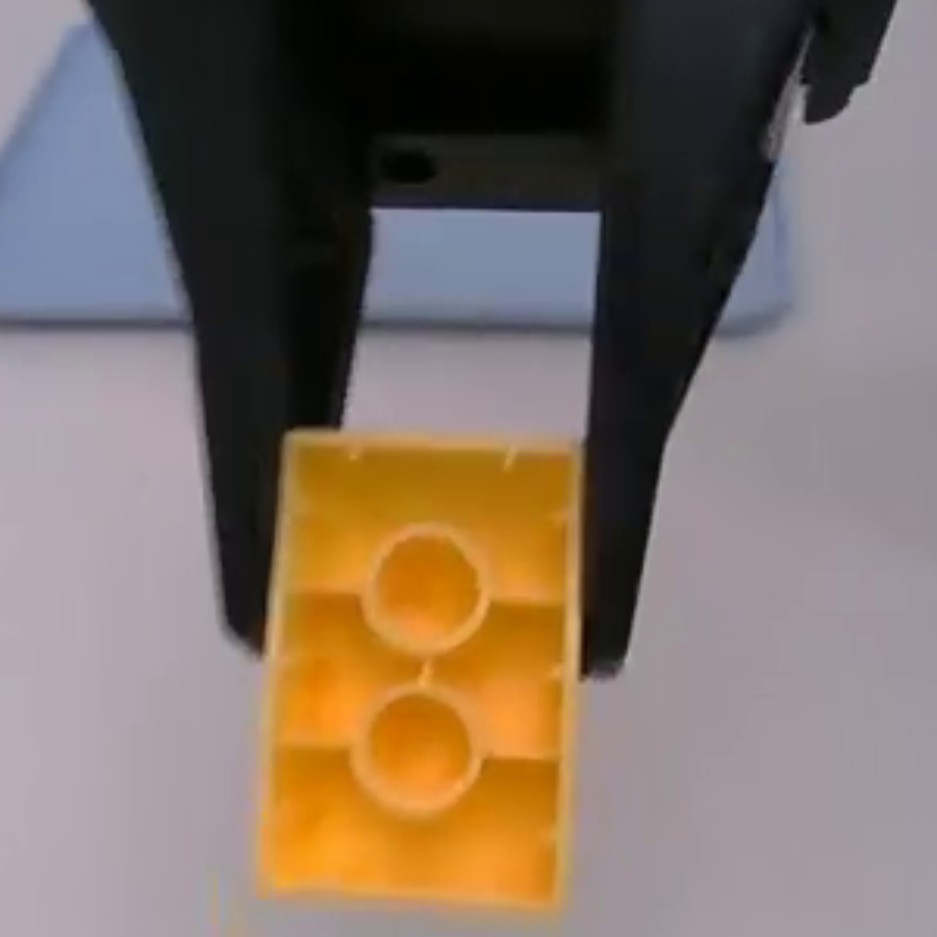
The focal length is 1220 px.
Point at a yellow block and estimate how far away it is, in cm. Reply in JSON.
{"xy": [426, 573], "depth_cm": 12.9}
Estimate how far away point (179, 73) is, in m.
0.121
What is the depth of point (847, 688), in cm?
40.7
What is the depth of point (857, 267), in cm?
54.4
